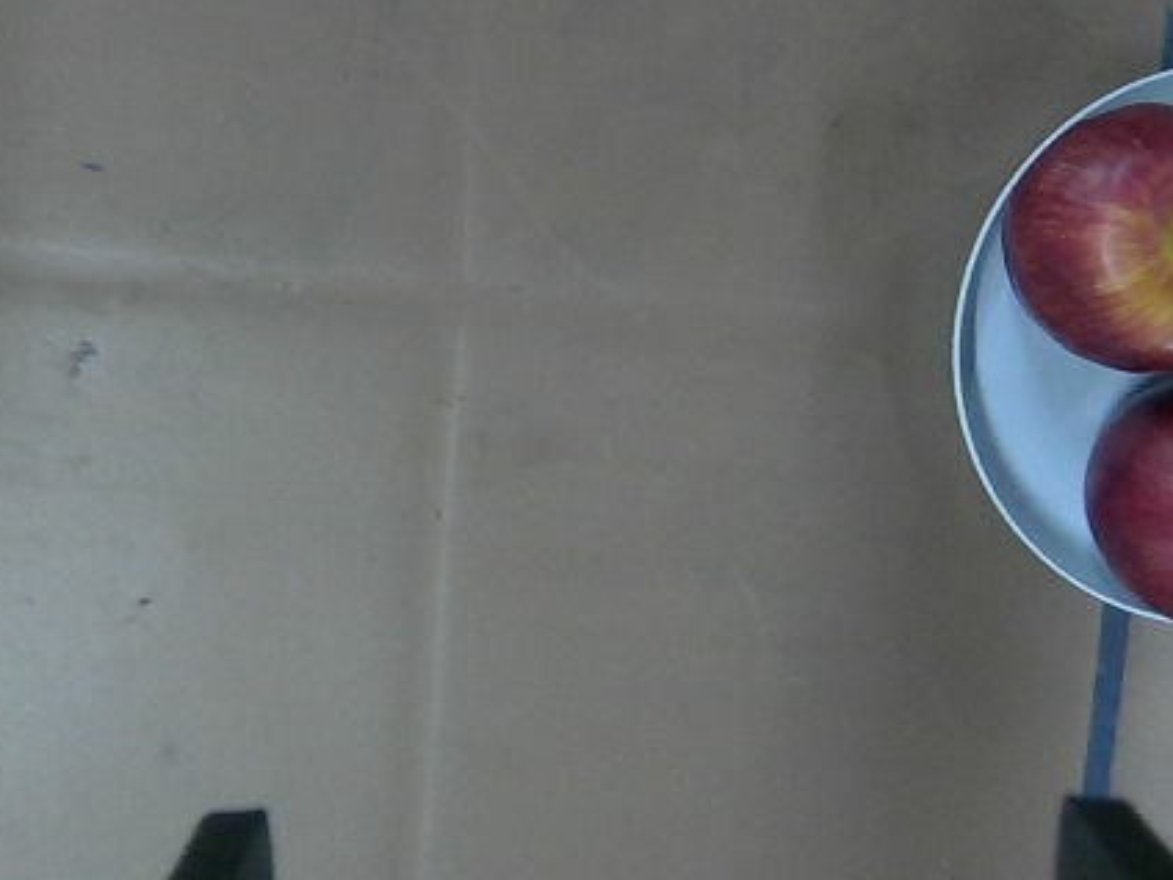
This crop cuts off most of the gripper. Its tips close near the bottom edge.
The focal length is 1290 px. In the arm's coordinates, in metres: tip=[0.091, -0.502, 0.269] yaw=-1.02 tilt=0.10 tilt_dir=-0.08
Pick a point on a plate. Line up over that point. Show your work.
Plate: at (1033, 405)
Going straight down, the gripper lands at: (557, 533)
Error right in the image: about 0.158 m
Error up in the image: about 0.039 m
Image right, in the arm's axes = (cos(yaw), sin(yaw)) = (cos(-1.02), sin(-1.02)) = (0.523, -0.852)
Image up, in the arm's axes = (-sin(yaw), cos(yaw)) = (0.852, 0.523)
Move = error right * image right + error up * image up = 0.158 * (0.523, -0.852) + 0.039 * (0.852, 0.523) = (0.116, -0.114) m
Goal = tip + move = (0.091, -0.502) + (0.116, -0.114) = (0.207, -0.616) m
Length of the move = sqrt(0.116^2 + (-0.114)^2) = 0.163 m
Already lined up (within 0.02 m)? 0.163 >= 0.02, so no
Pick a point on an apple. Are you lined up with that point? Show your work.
Apple: at (1155, 211)
Going straight down, the gripper lands at: (557, 533)
Error right in the image: about 0.165 m
Error up in the image: about 0.096 m
Image right, in the arm's axes = (cos(yaw), sin(yaw)) = (cos(-1.02), sin(-1.02)) = (0.523, -0.852)
Image up, in the arm's axes = (-sin(yaw), cos(yaw)) = (0.852, 0.523)
Move = error right * image right + error up * image up = 0.165 * (0.523, -0.852) + 0.096 * (0.852, 0.523) = (0.168, -0.090) m
Goal = tip + move = (0.091, -0.502) + (0.168, -0.090) = (0.259, -0.592) m
Length of the move = sqrt(0.168^2 + (-0.090)^2) = 0.191 m
Lined up (within 0.02 m)? 0.191 >= 0.02, so no
